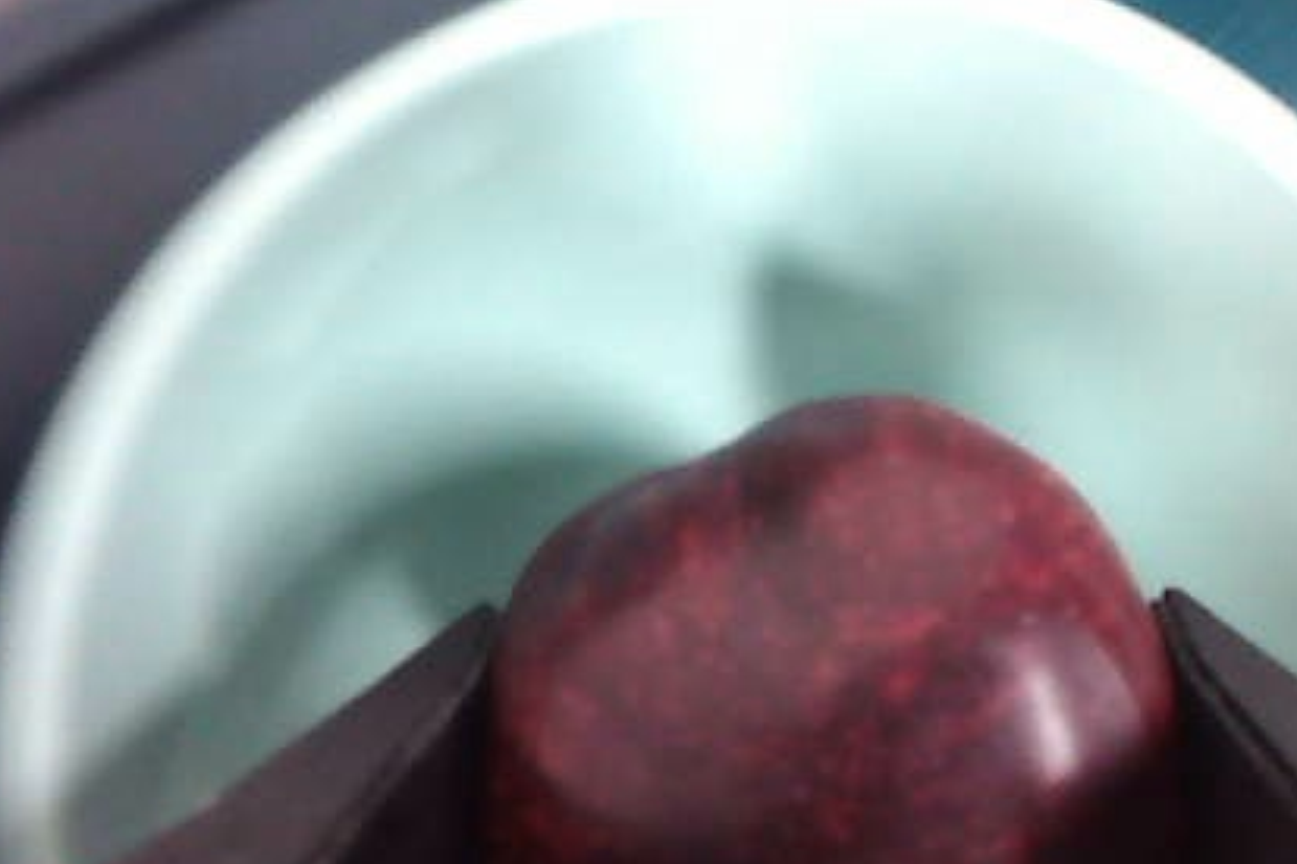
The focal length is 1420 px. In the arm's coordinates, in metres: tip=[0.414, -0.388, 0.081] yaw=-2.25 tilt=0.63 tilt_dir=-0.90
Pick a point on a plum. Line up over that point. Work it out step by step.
Plum: pixel (840, 730)
Spot straight below the gripper: (848, 640)
Error right in the image ~ -0.006 m
Error up in the image ~ -0.006 m
Image right, in the arm's axes = (cos(yaw), sin(yaw)) = (cos(-2.25), sin(-2.25)) = (-0.628, -0.778)
Image up, in the arm's axes = (-sin(yaw), cos(yaw)) = (0.778, -0.628)
Move = error right * image right + error up * image up = -0.006 * (-0.628, -0.778) + (-0.006) * (0.778, -0.628) = (-0.001, 0.008) m
Goal = tip + move = (0.414, -0.388) + (-0.001, 0.008) = (0.413, -0.380) m
Length of the move = sqrt((-0.001)**2 + 0.008**2) = 0.008 m
Lined up to begin with (within 0.02 m)? 0.008 < 0.02, so yes
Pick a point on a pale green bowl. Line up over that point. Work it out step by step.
Pale green bowl: pixel (375, 359)
Spot straight below the gripper: (848, 640)
Error right in the image ~ -0.044 m
Error up in the image ~ 0.027 m
Image right, in the arm's axes = (cos(yaw), sin(yaw)) = (cos(-2.25), sin(-2.25)) = (-0.628, -0.778)
Image up, in the arm's axes = (-sin(yaw), cos(yaw)) = (0.778, -0.628)
Move = error right * image right + error up * image up = -0.044 * (-0.628, -0.778) + 0.027 * (0.778, -0.628) = (0.049, 0.017) m
Goal = tip + move = (0.414, -0.388) + (0.049, 0.017) = (0.463, -0.371) m
Length of the move = sqrt(0.049**2 + 0.017**2) = 0.052 m
Lined up to begin with (within 0.02 m)? 0.052 >= 0.02, so no
